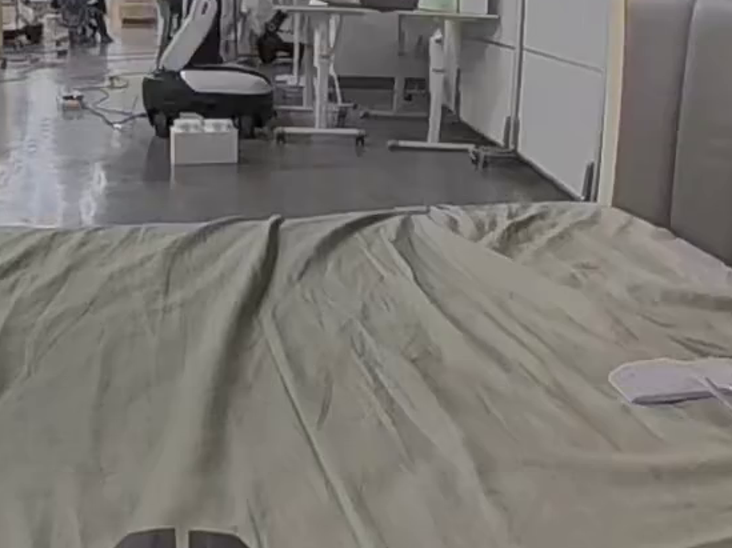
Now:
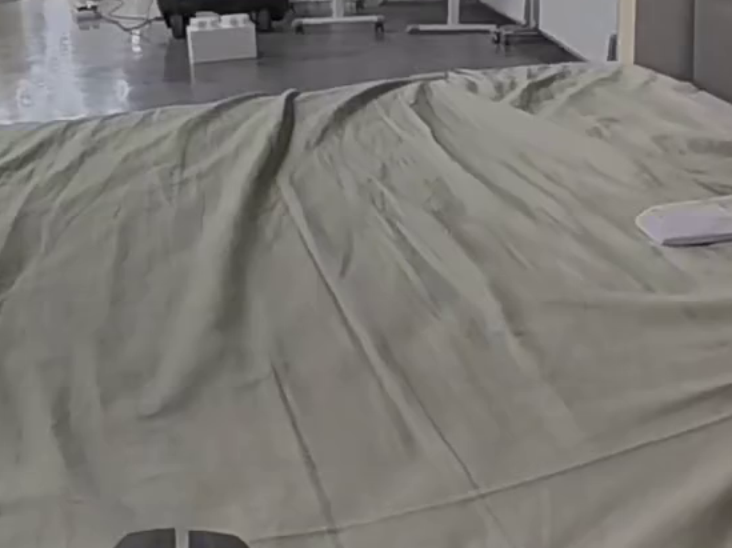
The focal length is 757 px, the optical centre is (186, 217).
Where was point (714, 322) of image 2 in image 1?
[678, 483]
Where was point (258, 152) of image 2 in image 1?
[241, 284]
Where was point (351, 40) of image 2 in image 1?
[331, 152]
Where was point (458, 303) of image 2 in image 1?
[432, 457]
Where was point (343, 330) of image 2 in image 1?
[320, 479]
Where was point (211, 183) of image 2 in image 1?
[194, 312]
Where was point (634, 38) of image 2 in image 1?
[613, 179]
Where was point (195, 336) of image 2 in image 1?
[175, 477]
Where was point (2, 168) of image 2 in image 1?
out of view
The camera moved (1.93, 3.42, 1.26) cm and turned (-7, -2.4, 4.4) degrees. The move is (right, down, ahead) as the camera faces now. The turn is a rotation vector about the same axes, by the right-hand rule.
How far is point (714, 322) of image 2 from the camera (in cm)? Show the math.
Match in image 1: (678, 483)
Lens distortion: too large to triangulate
Depth ≈ 43.1 cm
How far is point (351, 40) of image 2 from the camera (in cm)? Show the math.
Match in image 1: (331, 152)
Lens distortion: small
Corrected for the turn = (331, 152) rotated by (7, 2.4, -4.4) degrees = (358, 44)
Parallax in x = 358 - 351 = 7 px, too small to triangulate
Depth ≈ 370.4 cm
